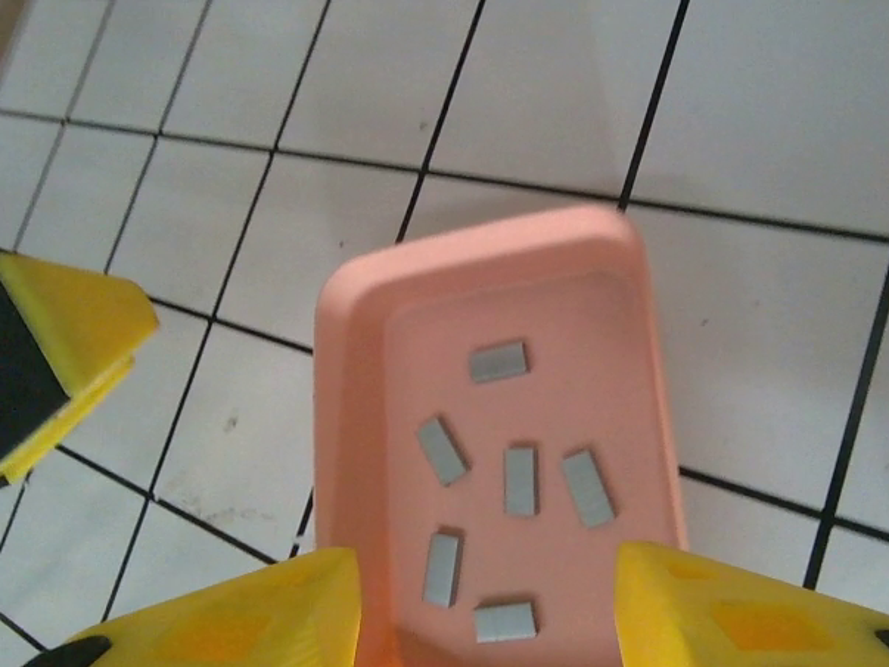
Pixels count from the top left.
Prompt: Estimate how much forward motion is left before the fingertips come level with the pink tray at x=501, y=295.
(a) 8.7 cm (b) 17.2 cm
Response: (b)

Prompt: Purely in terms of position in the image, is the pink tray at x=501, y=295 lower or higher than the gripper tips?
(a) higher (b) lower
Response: (a)

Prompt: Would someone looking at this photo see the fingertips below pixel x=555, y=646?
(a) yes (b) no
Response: (b)

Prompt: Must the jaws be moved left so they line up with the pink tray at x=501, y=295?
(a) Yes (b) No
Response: (b)

